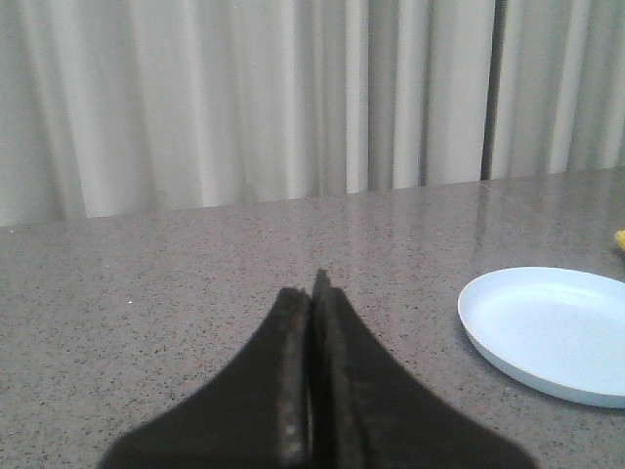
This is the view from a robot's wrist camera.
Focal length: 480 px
### Compared with the spot at pixel (189, 60), is the spot at pixel (151, 355) farther from the camera?
[1] Yes
[2] No
[2] No

### What's the length of the vector from the spot at pixel (79, 391) to the spot at pixel (361, 256)?
[1] 32 centimetres
[2] 21 centimetres
[3] 13 centimetres
[4] 8 centimetres
[1] 32 centimetres

### The spot at pixel (361, 256) and the spot at pixel (79, 391): which one is nearer to the camera?
[1] the spot at pixel (361, 256)
[2] the spot at pixel (79, 391)
[2] the spot at pixel (79, 391)

### What is the direct line distance between the spot at pixel (189, 60) and the spot at pixel (151, 355)?
[1] 5 centimetres
[2] 45 centimetres
[3] 10 centimetres
[4] 21 centimetres
[2] 45 centimetres

### What's the camera depth reading for the spot at pixel (221, 83)?
[1] 73 centimetres
[2] 34 centimetres
[3] 157 centimetres
[1] 73 centimetres

### how far apart the spot at pixel (1, 115) and the spot at pixel (187, 156)
[1] 9 centimetres
[2] 16 centimetres
[3] 26 centimetres
[4] 6 centimetres
[3] 26 centimetres

### What depth would a depth sensor at the camera report for the spot at pixel (1, 115)?
[1] 140 centimetres
[2] 69 centimetres
[2] 69 centimetres

### Range to the spot at pixel (187, 156)?
[1] 112 centimetres
[2] 76 centimetres
[2] 76 centimetres

